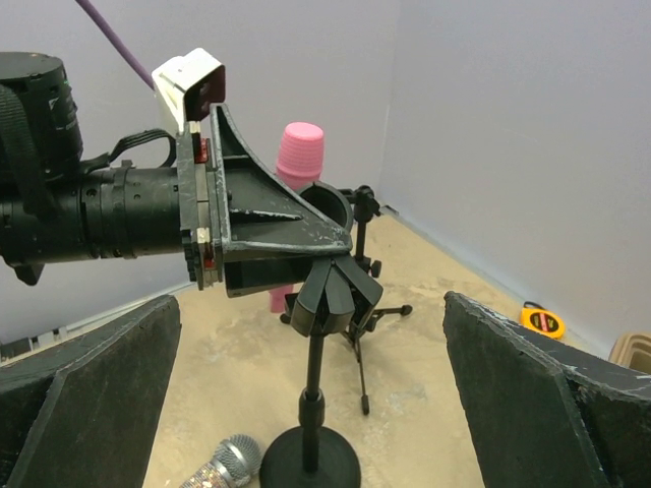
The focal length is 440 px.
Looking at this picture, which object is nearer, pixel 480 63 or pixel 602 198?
pixel 602 198

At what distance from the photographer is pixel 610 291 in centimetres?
61.0

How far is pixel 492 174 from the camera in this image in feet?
2.337

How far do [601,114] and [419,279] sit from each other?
1.143ft

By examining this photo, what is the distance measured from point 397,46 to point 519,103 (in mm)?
261

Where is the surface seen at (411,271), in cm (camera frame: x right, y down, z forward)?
(14.8, 4.9, 76.9)

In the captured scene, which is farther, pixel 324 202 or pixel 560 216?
pixel 560 216

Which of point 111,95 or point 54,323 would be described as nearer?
point 111,95

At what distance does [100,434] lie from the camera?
0.308ft

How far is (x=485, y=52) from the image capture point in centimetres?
65.2

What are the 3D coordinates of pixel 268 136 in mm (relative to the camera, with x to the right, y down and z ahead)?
(-97, -180, 744)

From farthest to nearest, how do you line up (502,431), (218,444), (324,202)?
(218,444) → (324,202) → (502,431)

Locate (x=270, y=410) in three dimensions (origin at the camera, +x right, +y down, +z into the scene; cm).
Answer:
(-6.9, 20.7, 54.4)

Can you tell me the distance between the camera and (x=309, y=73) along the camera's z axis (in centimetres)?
72.8

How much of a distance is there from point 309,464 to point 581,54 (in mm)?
575

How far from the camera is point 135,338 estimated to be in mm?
113

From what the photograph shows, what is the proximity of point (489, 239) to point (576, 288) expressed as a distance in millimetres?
156

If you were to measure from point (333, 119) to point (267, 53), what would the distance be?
178mm

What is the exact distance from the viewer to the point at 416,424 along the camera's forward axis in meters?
0.532

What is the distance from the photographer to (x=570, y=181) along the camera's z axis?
1.999 feet

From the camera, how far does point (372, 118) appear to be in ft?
2.793

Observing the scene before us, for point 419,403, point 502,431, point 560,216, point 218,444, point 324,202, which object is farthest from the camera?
point 560,216

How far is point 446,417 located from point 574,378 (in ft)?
1.670
